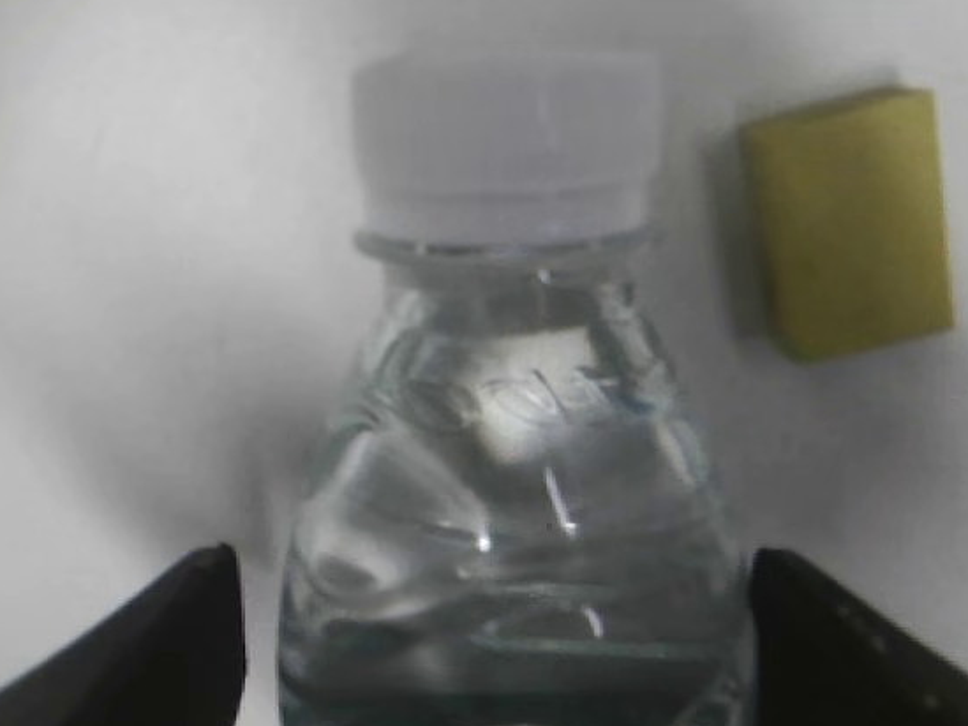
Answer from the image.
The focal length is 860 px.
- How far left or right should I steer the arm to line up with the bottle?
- Right 0.3 centimetres.
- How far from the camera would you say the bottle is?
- 10.3 centimetres.
